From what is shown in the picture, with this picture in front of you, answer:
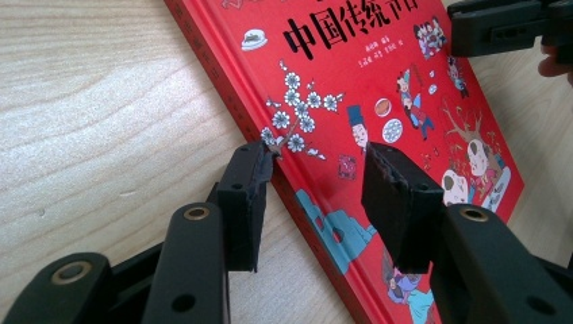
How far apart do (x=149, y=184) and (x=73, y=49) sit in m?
0.046

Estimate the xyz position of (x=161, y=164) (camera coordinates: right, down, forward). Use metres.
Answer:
(-0.040, 0.001, 0.094)

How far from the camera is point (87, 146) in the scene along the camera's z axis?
84 mm

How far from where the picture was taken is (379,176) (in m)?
0.086

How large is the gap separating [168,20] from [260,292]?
0.334 ft

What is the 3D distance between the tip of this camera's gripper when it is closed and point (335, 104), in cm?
3.2

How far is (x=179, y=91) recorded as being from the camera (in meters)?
0.101

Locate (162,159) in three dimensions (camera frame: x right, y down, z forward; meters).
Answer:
(-0.040, -0.001, 0.094)

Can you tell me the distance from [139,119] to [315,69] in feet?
0.231

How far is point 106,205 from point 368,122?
0.352 feet

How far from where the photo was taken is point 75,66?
86mm

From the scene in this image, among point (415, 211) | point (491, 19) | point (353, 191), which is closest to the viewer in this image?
point (415, 211)

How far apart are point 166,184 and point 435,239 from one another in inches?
3.10

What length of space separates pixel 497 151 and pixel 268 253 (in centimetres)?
18.6

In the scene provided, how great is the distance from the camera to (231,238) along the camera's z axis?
0.072m

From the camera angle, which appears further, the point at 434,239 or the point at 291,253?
the point at 291,253

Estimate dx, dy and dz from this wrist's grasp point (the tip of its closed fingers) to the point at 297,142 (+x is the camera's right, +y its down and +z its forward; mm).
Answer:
(-5, -9, 0)

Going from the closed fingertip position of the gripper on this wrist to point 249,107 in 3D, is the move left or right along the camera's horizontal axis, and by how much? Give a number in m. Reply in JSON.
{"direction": "left", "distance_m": 0.023}

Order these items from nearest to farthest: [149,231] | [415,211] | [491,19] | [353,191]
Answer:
[415,211] < [149,231] < [353,191] < [491,19]

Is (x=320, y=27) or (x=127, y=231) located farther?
(x=320, y=27)

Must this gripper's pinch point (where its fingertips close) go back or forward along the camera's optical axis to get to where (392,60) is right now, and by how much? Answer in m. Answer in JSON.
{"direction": "forward", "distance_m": 0.042}

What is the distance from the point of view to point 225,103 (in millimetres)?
109

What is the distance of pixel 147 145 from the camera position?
0.305ft

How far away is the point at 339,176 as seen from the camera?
0.391 ft

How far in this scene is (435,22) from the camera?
7.33 inches

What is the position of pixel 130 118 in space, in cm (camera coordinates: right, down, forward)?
(-4.9, -1.4, 9.1)
